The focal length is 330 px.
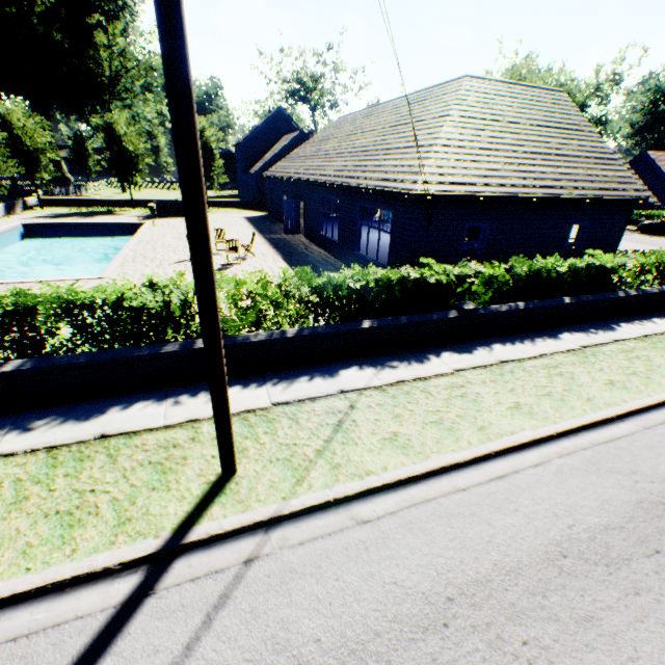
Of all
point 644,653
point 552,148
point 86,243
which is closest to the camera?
point 644,653

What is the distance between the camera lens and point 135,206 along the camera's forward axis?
3256 cm

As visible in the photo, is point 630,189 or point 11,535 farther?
point 630,189

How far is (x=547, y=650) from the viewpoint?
309cm

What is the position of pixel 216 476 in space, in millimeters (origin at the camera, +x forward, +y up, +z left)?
(4562, -1975, 1590)

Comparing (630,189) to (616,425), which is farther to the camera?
(630,189)

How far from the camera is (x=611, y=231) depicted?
1361 centimetres

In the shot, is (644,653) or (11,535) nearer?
(644,653)

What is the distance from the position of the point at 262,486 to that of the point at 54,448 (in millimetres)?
3210

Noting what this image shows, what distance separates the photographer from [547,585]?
3.60 metres

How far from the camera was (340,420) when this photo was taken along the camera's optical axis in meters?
5.70

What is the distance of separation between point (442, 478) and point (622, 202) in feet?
45.8

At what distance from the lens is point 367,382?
6.76 meters

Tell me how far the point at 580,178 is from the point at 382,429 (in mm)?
13275

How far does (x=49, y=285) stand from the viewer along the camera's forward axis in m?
6.42

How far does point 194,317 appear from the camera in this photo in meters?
6.98

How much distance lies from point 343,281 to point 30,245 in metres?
26.5

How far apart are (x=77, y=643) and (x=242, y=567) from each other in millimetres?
1488

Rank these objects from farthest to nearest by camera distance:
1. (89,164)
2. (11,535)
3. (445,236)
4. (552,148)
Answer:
1. (89,164)
2. (552,148)
3. (445,236)
4. (11,535)

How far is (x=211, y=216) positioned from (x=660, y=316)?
29.6m

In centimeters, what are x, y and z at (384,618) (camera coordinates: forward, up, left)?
(327, -281, -52)

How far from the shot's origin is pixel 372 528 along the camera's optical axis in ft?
13.5

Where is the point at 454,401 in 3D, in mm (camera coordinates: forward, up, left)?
(6305, -1310, -2315)
